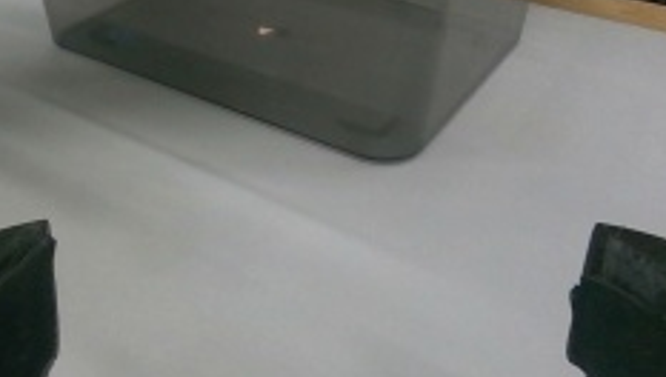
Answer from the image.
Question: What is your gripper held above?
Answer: Your gripper is above a white surface.

Question: Tell me how far into the scene the bin at pixel (275, 21) sits, measured from the camera. (in millimetres) Tell me briefly.
Answer: Somewhere near 252 mm.

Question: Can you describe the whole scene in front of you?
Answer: A smoky, see-through plastic container sits on a plain white surface, with a small pale orange spot visible in it. Your two dark gripper fingers are open at the left and right edges of the view, with nothing between them. A strip of something brown, like wood, shows at the top right.

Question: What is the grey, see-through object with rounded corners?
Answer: It is a smoky, translucent plastic container.

